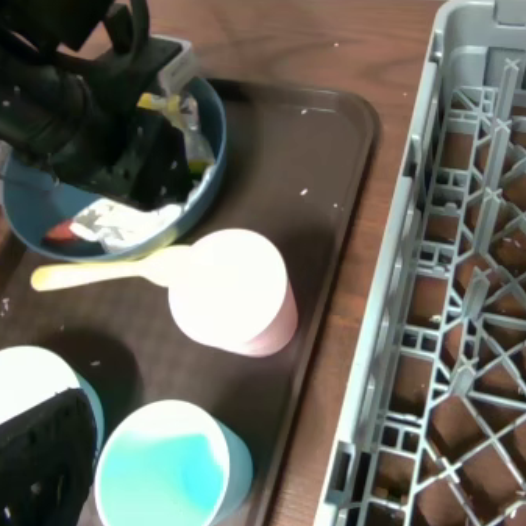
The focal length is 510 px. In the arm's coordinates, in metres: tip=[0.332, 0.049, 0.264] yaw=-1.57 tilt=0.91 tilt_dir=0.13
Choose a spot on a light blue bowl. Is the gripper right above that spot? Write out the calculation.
Light blue bowl: at (174, 472)
Going straight down, the gripper lands at: (399, 480)
Offset right in the image ≈ -0.152 m
Offset up in the image ≈ 0.004 m
Image right, in the arm's axes = (cos(yaw), sin(yaw)) = (cos(-1.57), sin(-1.57)) = (0.001, -1.000)
Image up, in the arm's axes = (-sin(yaw), cos(yaw)) = (1.000, 0.001)
Move = offset right · image right + offset up · image up = -0.152 · (0.001, -1.000) + 0.004 · (1.000, 0.001) = (0.004, 0.152) m
New position = tip + move = (0.332, 0.049) + (0.004, 0.152) = (0.336, 0.201) m
Length of the move = √(0.004² + 0.152²) = 0.152 m
Lined up (within 0.02 m)? 0.152 ≥ 0.02, so no
